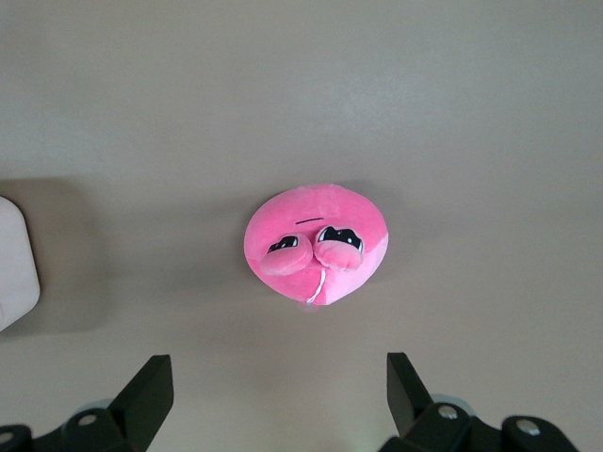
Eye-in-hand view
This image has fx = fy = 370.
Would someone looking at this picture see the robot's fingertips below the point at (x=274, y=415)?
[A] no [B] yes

A

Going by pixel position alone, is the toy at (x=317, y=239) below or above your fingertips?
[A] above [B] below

A

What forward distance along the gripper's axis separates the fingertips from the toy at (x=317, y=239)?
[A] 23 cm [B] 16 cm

A

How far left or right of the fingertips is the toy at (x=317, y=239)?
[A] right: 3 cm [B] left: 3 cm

A

